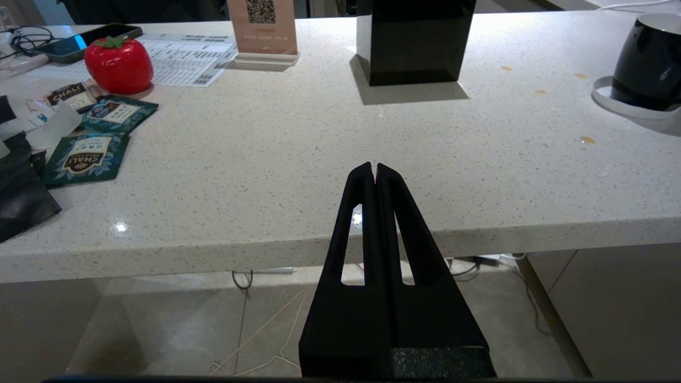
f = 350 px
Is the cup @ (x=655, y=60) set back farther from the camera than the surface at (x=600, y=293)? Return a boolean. false
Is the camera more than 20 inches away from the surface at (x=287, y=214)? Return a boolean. false
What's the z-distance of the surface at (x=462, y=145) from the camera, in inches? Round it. 16 inches
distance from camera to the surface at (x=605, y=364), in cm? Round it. 90 centimeters
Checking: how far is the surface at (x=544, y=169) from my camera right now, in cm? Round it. 36 centimeters
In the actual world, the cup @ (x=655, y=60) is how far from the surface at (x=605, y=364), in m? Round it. 0.84 meters
